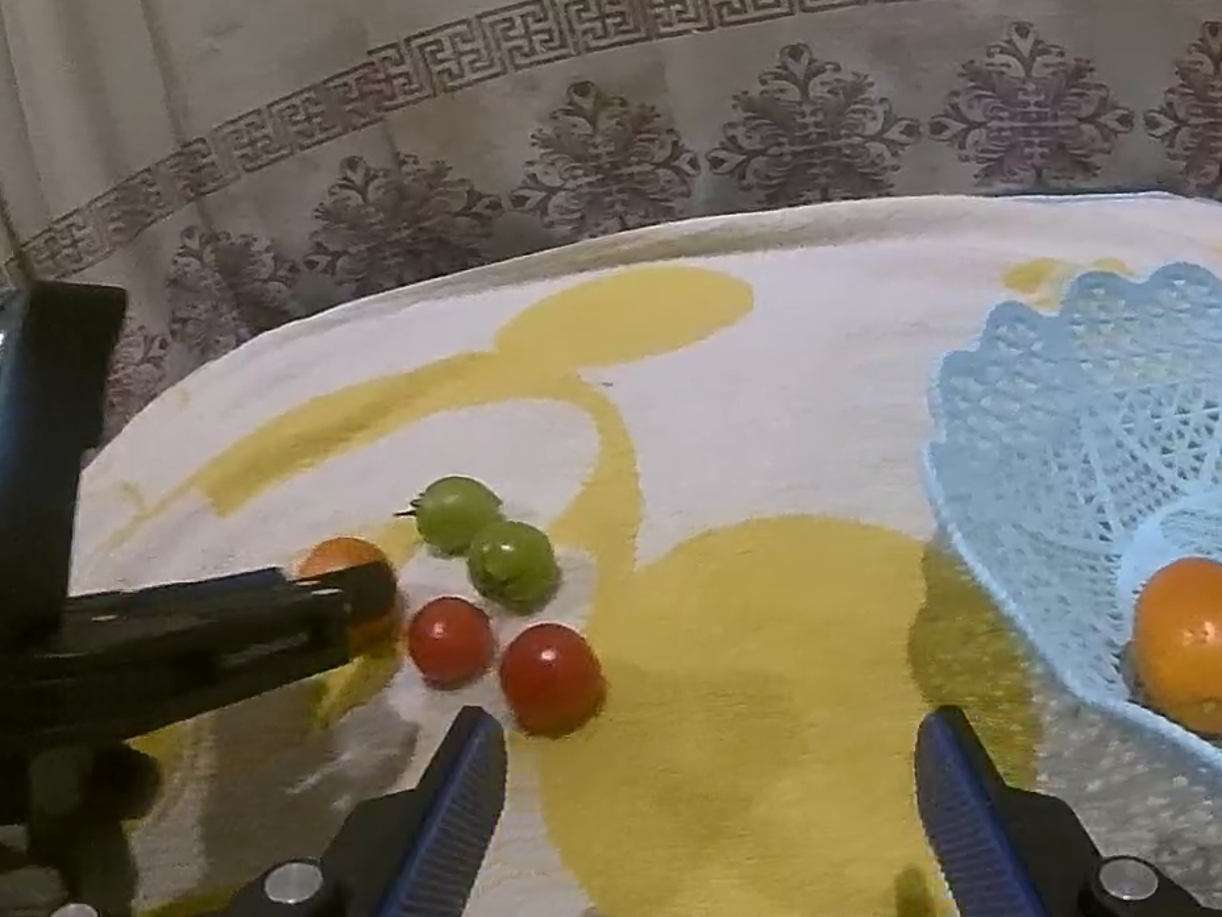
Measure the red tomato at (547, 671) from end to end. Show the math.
Physical size ≈ 3.0 cm
Edges: (526, 628), (575, 726)
Size in pixels = sqrt((575 - 526)^2 + (726 - 628)^2) = 110 px
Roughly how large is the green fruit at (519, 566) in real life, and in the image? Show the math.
Physical size ≈ 3.1 cm
Edges: (472, 543), (556, 584)
Size in pixels = sqrt((556 - 472)^2 + (584 - 543)^2) = 93 px
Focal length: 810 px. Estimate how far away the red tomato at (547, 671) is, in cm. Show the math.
Depth = focal length * physical size / size in pixels = 810 * 3.0 / 110 = 22.1 cm
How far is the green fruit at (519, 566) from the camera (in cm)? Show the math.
Depth = focal length * physical size / size in pixels = 810 * 3.1 / 93 = 27.0 cm
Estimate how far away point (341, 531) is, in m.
0.33
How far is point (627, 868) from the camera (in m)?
0.18
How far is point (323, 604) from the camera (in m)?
0.18
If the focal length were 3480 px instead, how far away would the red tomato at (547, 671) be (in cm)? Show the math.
Depth = focal length * physical size / size in pixels = 3480 * 3.0 / 110 = 94.9 cm
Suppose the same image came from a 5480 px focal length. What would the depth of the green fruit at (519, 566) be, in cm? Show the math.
Depth = focal length * physical size / size in pixels = 5480 * 3.1 / 93 = 182.7 cm
